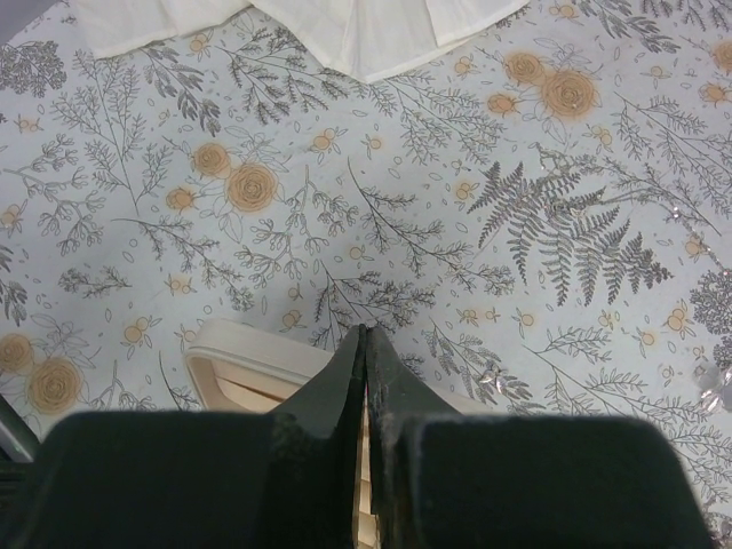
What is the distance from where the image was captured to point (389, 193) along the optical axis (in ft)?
1.126

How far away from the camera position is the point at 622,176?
345 millimetres

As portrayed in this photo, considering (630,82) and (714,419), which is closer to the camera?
(714,419)

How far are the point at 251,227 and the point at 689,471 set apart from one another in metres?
0.356

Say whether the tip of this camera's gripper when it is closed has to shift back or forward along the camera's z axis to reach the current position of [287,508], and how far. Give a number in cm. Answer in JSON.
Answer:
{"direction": "back", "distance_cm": 11.6}

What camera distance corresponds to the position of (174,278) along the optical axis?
13.07 inches

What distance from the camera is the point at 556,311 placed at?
1.069ft

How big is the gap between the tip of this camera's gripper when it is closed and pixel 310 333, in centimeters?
18.1

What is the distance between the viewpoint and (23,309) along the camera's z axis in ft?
1.078

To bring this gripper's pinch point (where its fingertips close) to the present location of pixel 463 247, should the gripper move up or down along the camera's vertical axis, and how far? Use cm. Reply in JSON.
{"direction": "up", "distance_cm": 4.3}

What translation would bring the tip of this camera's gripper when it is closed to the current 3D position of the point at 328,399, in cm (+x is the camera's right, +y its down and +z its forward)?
(-0.7, 0.4, -6.3)

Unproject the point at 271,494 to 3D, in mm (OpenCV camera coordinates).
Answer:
(-7, 15, 31)

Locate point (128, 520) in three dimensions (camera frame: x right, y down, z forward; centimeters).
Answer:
(-1.6, 1.6, 3.0)

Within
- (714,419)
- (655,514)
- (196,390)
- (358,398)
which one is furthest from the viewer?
(714,419)

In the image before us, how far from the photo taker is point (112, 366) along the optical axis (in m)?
0.320

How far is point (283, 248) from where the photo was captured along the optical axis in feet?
1.102

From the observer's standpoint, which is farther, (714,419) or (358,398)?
(714,419)

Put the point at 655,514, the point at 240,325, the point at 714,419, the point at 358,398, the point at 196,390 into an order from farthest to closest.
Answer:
the point at 714,419 → the point at 196,390 → the point at 240,325 → the point at 358,398 → the point at 655,514

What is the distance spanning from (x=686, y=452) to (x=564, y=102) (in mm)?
275

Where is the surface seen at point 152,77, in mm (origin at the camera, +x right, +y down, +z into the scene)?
(-178, -166, 363)

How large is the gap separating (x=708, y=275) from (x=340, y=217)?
0.914ft

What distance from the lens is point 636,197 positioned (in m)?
0.342

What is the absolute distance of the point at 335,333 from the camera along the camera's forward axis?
324 mm

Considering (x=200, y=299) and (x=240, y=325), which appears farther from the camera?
(x=200, y=299)

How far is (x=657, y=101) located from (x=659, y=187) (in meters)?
0.074

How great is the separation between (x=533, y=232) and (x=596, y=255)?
1.95 inches

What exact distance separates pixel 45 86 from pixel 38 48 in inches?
1.42
